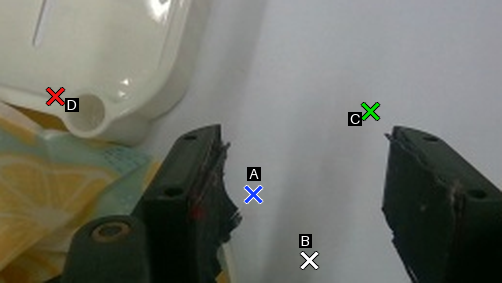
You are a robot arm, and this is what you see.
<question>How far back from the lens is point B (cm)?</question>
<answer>About 16.2 centimeters.</answer>
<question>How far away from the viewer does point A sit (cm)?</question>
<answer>Looks like 16.7 centimeters.</answer>
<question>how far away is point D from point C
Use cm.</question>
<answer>approx 12.8 centimeters</answer>
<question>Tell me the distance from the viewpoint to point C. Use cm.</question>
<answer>It's 16.6 centimeters away.</answer>
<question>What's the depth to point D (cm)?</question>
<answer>That's 17.4 centimeters.</answer>
